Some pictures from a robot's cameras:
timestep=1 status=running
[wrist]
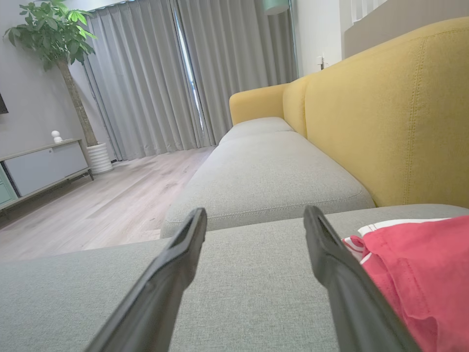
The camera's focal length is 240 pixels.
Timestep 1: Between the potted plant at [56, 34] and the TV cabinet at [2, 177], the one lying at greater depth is the potted plant.
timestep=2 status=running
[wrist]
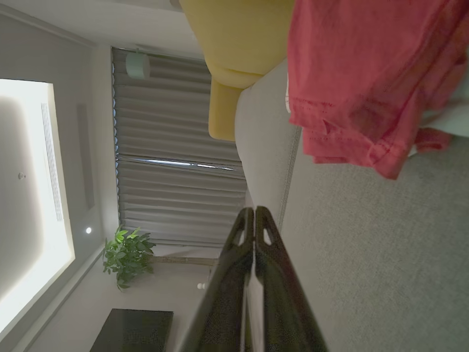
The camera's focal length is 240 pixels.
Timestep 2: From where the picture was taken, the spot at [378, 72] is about 0.12 m away.
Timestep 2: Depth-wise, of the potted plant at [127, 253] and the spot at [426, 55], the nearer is the spot at [426, 55].
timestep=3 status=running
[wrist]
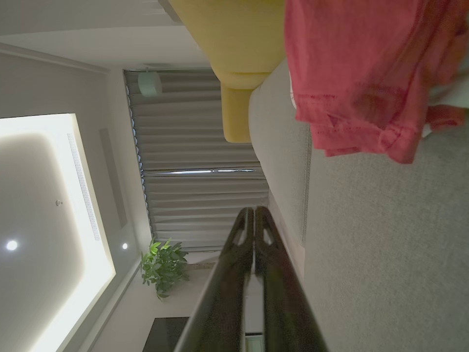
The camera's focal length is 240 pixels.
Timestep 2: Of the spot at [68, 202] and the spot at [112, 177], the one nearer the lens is the spot at [68, 202].
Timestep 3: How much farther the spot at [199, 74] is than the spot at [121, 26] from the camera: 1.83 m.
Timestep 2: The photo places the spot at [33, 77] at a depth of 2.49 m.
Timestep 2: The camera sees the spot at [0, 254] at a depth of 2.31 m.
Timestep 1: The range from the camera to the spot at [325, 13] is 1.81 m.
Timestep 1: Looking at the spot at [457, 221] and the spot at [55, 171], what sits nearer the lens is the spot at [457, 221].
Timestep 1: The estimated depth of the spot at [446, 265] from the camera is 0.16 m.
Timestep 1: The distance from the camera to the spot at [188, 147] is 3.78 m.
